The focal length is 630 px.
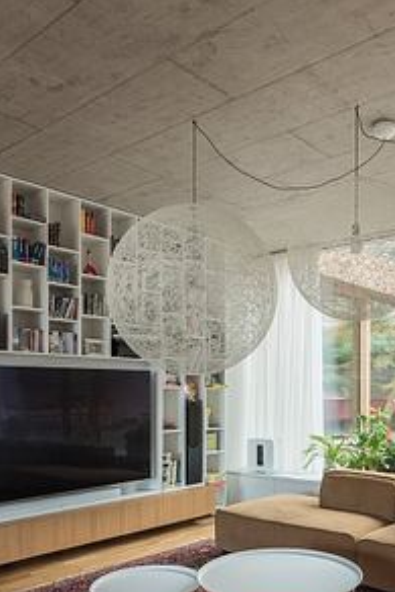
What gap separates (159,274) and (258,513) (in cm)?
205

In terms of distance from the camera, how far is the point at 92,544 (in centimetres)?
477

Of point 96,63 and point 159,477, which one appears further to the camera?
point 159,477

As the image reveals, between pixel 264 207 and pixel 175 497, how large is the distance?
2.43 meters

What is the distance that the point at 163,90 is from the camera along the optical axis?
3206 mm

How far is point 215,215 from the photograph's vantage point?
270 cm

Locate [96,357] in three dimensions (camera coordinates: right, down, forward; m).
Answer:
(-0.77, 0.52, 5.11)

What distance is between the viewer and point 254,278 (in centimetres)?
278

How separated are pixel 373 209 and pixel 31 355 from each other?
9.82 ft

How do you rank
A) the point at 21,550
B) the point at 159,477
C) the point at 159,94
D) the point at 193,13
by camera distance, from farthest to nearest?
1. the point at 159,477
2. the point at 21,550
3. the point at 159,94
4. the point at 193,13

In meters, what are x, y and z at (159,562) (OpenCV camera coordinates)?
(-0.26, 1.83, 4.16)

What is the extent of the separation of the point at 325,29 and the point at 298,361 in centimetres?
396

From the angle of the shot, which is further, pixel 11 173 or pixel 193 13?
pixel 11 173

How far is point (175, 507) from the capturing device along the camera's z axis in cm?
512

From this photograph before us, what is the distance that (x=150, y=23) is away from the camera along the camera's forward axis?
2675mm

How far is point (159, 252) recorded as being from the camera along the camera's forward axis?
275cm

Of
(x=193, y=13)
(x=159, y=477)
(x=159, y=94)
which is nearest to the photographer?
(x=193, y=13)

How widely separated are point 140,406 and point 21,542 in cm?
149

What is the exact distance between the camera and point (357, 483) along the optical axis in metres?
4.04

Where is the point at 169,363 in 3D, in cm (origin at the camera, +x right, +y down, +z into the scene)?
(-12, 32, 291)

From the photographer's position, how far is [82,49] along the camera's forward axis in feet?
9.52

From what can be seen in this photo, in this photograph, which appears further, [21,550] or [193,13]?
[21,550]

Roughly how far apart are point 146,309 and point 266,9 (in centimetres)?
123
